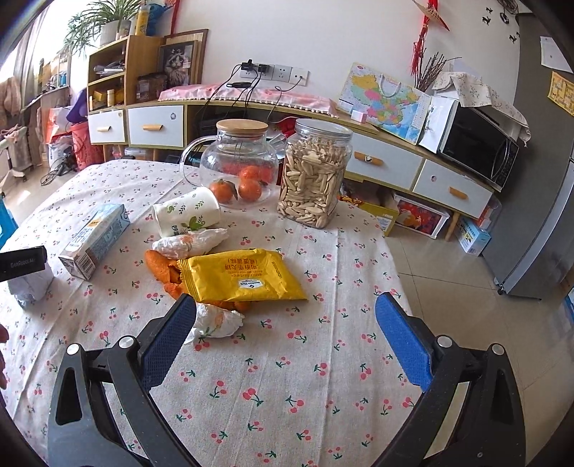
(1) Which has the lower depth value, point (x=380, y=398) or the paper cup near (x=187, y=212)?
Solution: point (x=380, y=398)
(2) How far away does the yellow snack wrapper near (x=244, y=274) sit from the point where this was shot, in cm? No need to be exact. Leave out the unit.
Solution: 22
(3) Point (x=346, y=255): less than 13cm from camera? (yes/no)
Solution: no
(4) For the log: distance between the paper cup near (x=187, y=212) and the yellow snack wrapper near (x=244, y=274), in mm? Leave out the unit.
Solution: 107
